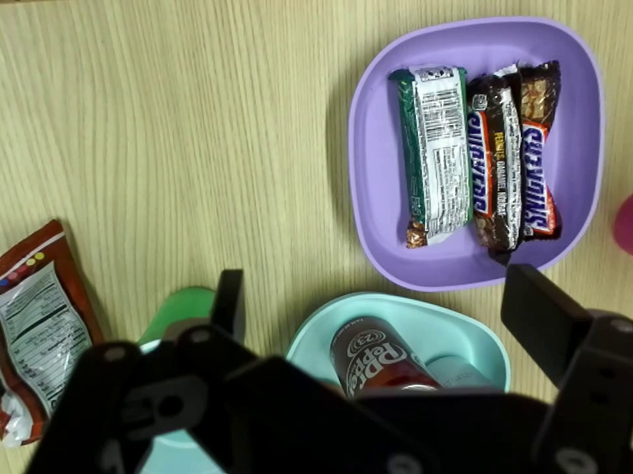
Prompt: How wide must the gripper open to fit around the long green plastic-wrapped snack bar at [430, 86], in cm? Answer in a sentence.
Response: A gripper closing on the long green plastic-wrapped snack bar at [430, 86] needs an opening of about 4 centimeters.

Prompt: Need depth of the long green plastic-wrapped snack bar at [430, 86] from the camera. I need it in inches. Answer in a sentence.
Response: The distance between the lens and the long green plastic-wrapped snack bar at [430, 86] is 13 inches.

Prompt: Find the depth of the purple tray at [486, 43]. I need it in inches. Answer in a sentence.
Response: Relative to the camera, the purple tray at [486, 43] sits at a depth of 13 inches.

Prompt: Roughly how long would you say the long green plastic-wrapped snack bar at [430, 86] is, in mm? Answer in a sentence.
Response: The longest visible dimension of the long green plastic-wrapped snack bar at [430, 86] is 124 millimeters.

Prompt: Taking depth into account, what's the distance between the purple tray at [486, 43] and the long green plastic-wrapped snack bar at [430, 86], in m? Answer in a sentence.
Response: As the crow flies, the purple tray at [486, 43] to the long green plastic-wrapped snack bar at [430, 86] is 0.06 meters.

